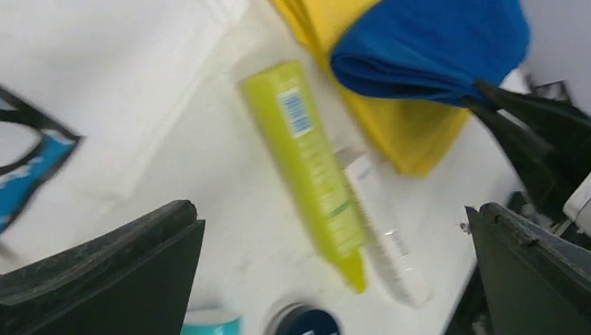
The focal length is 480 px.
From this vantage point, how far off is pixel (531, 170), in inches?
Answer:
11.7 inches.
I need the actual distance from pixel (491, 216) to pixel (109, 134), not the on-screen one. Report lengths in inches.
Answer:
10.0 inches.
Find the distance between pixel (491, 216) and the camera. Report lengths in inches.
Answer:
5.0 inches.
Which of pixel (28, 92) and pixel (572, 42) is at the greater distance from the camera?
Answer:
Pixel (572, 42).
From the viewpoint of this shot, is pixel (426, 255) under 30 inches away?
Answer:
Yes.
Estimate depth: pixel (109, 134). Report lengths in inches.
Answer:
12.3 inches.
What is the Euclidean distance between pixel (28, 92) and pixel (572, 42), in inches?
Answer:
25.5 inches.
